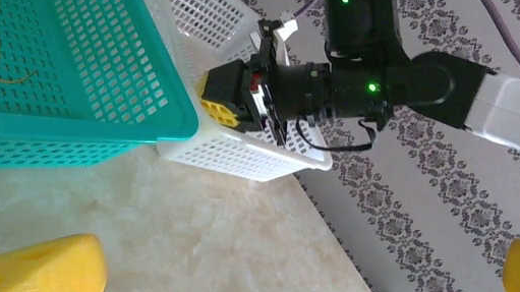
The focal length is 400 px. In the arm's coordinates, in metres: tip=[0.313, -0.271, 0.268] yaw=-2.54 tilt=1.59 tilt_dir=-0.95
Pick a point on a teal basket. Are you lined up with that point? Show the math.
Teal basket: at (102, 95)
Spot straight below the gripper: below the image
Gap right in the image ≈ -0.074 m
Gap up in the image ≈ 0.295 m
Image right, in the arm's axes = (cos(yaw), sin(yaw)) = (cos(-2.54), sin(-2.54)) = (-0.824, -0.566)
Image up, in the arm's axes = (-sin(yaw), cos(yaw)) = (0.566, -0.824)
Move = gap right × image right + gap up × image up = -0.074 × (-0.824, -0.566) + 0.295 × (0.566, -0.824) = (0.228, -0.201) m
New position = tip + move = (0.313, -0.271) + (0.228, -0.201) = (0.541, -0.472) m
Distance to move = √(0.228² + (-0.201)²) = 0.304 m
Lined up (within 0.02 m)? 0.304 ≥ 0.02, so no
